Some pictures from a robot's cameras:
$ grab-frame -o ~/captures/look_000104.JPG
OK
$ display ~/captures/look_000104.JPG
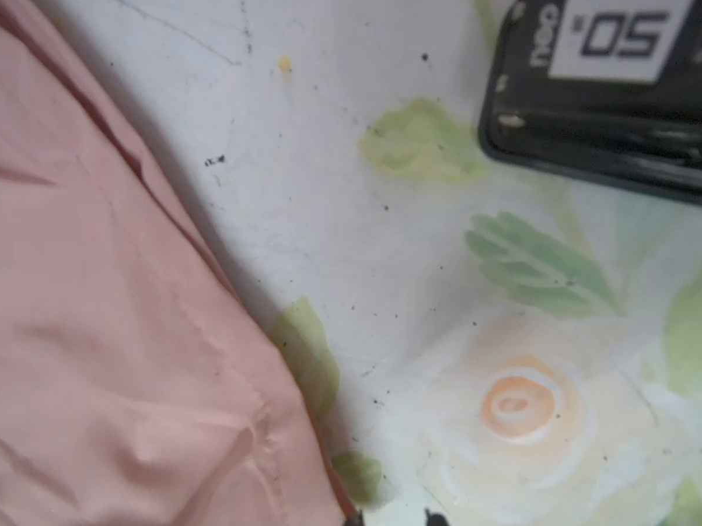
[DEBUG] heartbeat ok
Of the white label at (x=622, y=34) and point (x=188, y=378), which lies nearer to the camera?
the white label at (x=622, y=34)
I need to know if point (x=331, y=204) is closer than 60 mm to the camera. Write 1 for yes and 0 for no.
0
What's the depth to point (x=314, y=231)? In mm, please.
roughly 137 mm
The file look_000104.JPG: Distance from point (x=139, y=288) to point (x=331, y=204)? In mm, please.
roughly 80 mm
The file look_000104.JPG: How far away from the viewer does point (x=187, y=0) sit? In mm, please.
roughly 140 mm
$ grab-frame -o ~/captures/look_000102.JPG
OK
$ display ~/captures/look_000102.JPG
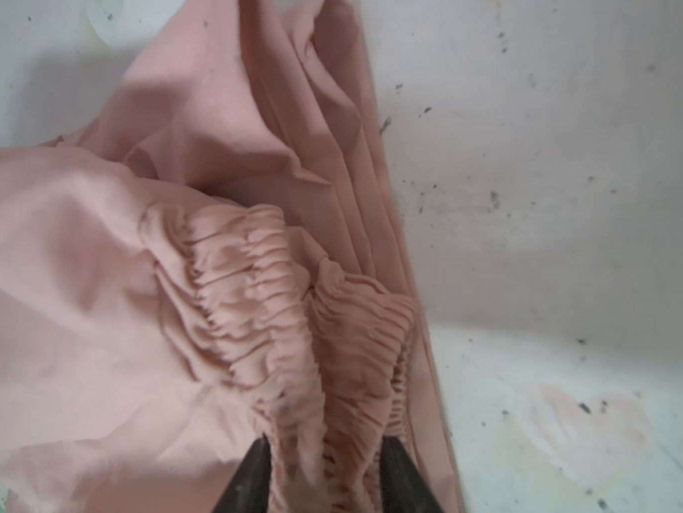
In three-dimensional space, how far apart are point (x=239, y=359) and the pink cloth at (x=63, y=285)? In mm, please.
roughly 60 mm
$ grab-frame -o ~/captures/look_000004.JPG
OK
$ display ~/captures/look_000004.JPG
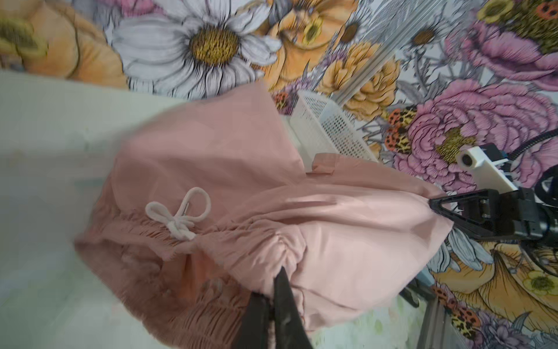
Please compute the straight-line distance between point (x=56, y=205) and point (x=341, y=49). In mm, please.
roughly 729 mm
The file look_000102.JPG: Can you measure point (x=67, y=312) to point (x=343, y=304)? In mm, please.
roughly 89 mm
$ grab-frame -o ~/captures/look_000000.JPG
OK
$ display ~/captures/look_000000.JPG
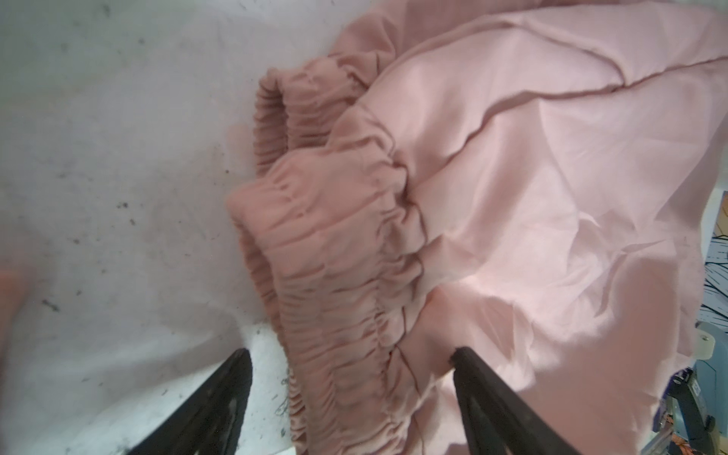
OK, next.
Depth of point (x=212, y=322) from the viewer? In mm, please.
roughly 97 mm
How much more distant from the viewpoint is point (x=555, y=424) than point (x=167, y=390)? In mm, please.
roughly 69 mm
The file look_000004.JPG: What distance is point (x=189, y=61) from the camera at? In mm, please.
roughly 427 mm
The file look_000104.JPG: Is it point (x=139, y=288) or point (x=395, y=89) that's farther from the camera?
point (x=139, y=288)
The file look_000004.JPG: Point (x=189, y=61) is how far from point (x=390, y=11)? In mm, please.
roughly 598 mm
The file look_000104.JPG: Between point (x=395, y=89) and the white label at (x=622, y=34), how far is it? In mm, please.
roughly 63 mm
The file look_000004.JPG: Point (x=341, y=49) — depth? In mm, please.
roughly 616 mm
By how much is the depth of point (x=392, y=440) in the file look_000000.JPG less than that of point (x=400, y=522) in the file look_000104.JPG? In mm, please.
51 mm
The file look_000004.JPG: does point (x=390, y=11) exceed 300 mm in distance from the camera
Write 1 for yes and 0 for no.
1
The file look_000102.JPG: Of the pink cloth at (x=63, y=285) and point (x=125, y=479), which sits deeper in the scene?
point (x=125, y=479)
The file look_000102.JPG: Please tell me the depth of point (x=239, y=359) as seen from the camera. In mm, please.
roughly 99 mm
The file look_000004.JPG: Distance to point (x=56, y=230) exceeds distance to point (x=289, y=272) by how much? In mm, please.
roughly 135 mm
